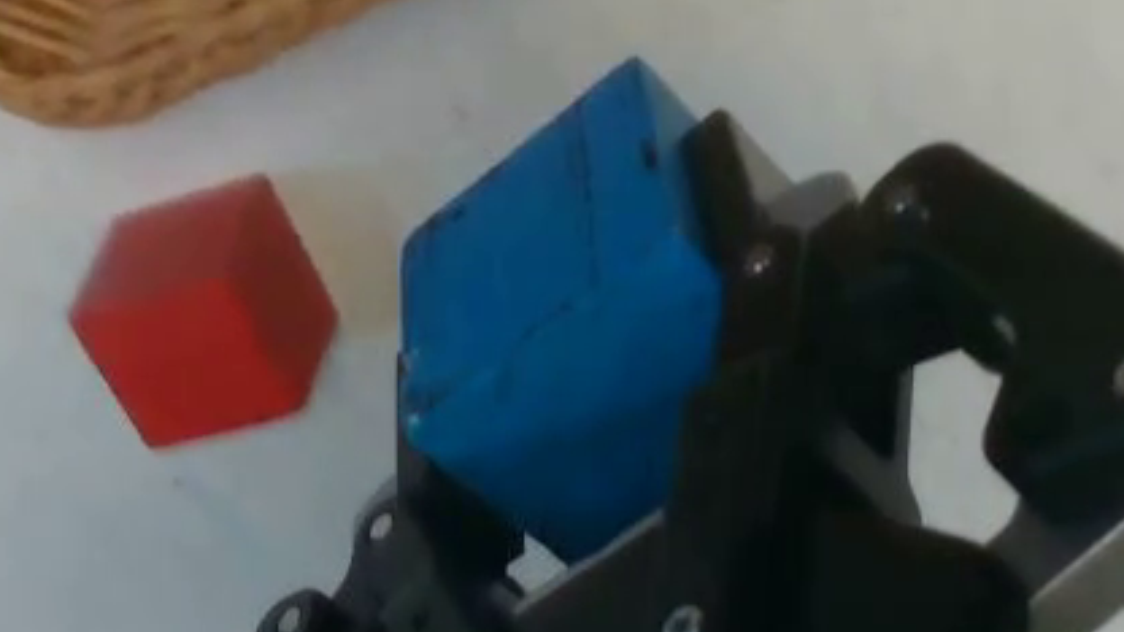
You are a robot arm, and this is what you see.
A gripper closing on the red cube at x=206, y=311 needs an opening of about 2.6in.
In camera coordinates, the red cube at x=206, y=311 has a depth of 16.6in.
